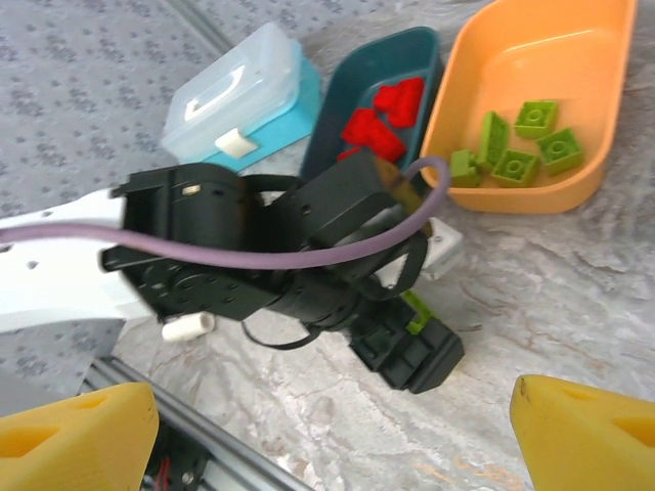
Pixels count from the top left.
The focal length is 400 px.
From the viewpoint of this photo, point 454,442 is 34 cm away.
The estimated distance from point 454,442 to point 513,31 is 44 cm.
The camera is separated from point 431,249 by 32 cm.
Point 168,220 appears at a camera distance of 20 cm.
